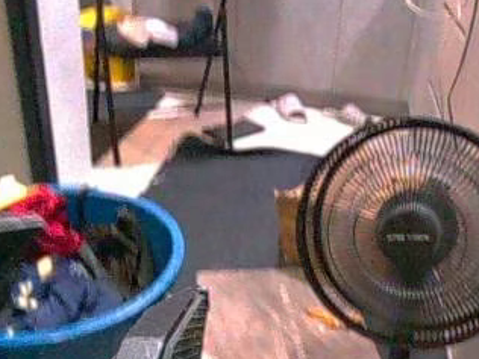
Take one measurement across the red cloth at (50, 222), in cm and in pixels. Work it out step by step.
Actual size ~ 8.9 cm
Edge pixels: (29, 195), (74, 253)
Size in pixels = sqrt((74 - 29)**2 + (253 - 195)**2) = 73 px
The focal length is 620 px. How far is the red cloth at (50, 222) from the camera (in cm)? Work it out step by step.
Distance = focal length * actual size / size in pixels = 620 * 8.9 / 73 = 75.6 cm
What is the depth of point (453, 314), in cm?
83.5
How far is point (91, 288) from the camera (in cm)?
69.3
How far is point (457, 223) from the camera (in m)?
0.814
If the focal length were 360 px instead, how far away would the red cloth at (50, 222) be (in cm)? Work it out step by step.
Distance = focal length * actual size / size in pixels = 360 * 8.9 / 73 = 43.9 cm
